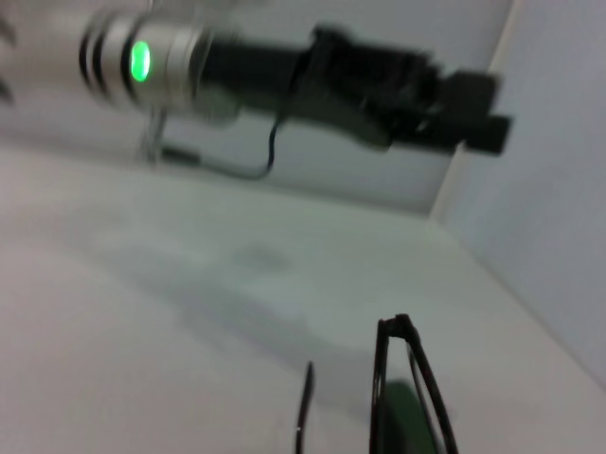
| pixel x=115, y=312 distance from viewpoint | 14.2 in |
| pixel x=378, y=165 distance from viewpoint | 28.5 in |
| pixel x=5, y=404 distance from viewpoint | 10.8 in |
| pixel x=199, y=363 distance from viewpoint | 13.4 in |
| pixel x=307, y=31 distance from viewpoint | 24.7 in |
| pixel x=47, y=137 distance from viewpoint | 25.3 in |
